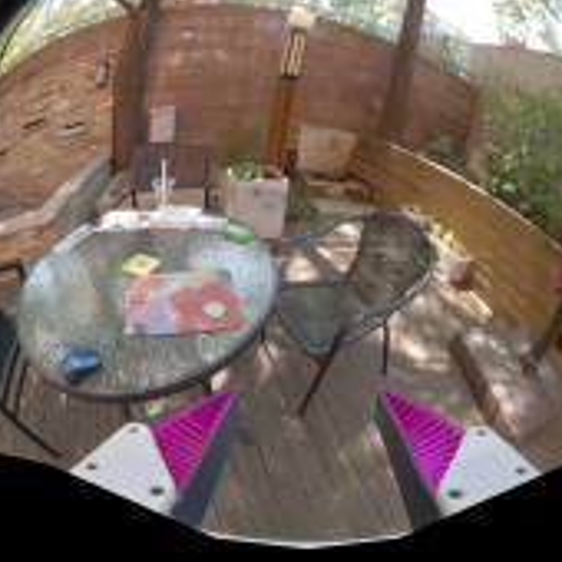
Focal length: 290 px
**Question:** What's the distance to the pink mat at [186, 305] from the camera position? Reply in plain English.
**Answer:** Somewhere near 0.62 m.

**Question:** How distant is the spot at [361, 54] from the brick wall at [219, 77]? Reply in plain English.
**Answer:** Approximately 1.96 m.

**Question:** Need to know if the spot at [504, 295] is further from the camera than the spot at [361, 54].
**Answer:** no

